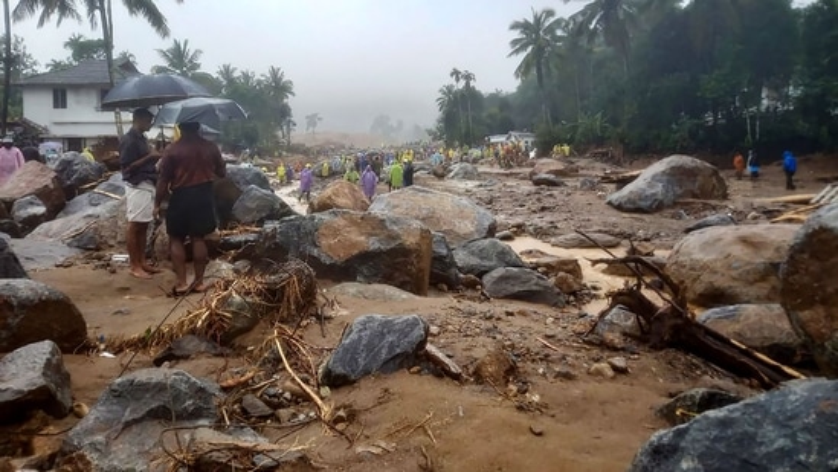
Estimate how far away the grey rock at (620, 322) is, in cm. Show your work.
Endpoints: (594, 330), (640, 331)
Actual span: about 30.1 cm
Span in the image = sqrt((640 - 594)^2 + (331 - 330)^2) = 46 px
Focal length: about 640 px
Distance from the camera = focal length * actual span / span in the image = 640 * 30.1 / 46 = 418.8 cm
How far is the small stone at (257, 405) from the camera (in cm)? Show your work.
Endpoints: (243, 395), (270, 416)
Actual span: about 14.8 cm
Span in the image = sqrt((270 - 243)^2 + (416 - 395)^2) = 34 px
Distance from the camera = focal length * actual span / span in the image = 640 * 14.8 / 34 = 278.6 cm
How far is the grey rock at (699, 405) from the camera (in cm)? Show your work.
Endpoints: (666, 421), (738, 394)
Actual span: about 32.7 cm
Span in the image = sqrt((738 - 666)^2 + (421 - 394)^2) = 77 px
Distance from the camera = focal length * actual span / span in the image = 640 * 32.7 / 77 = 271.8 cm
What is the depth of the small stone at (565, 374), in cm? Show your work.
Endpoints: (553, 371), (577, 376)
Actual span: about 11.9 cm
Span in the image = sqrt((577 - 553)^2 + (376 - 371)^2) = 25 px
Distance from the camera = focal length * actual span / span in the image = 640 * 11.9 / 25 = 304.6 cm
